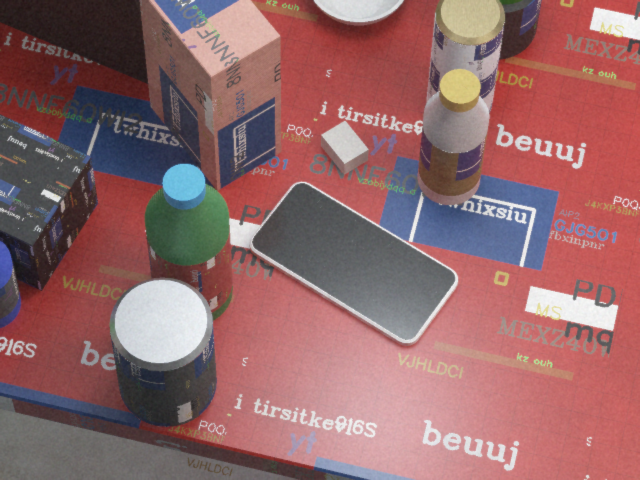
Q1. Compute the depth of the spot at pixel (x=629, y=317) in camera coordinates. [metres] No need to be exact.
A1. 1.8

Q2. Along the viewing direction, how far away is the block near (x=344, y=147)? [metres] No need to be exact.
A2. 1.8

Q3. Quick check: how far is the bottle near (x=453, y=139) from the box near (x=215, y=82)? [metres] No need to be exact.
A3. 0.2

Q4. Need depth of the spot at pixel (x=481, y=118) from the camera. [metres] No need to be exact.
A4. 1.7

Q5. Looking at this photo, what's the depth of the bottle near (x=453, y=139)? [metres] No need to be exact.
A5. 1.7

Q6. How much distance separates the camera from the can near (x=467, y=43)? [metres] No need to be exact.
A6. 1.7

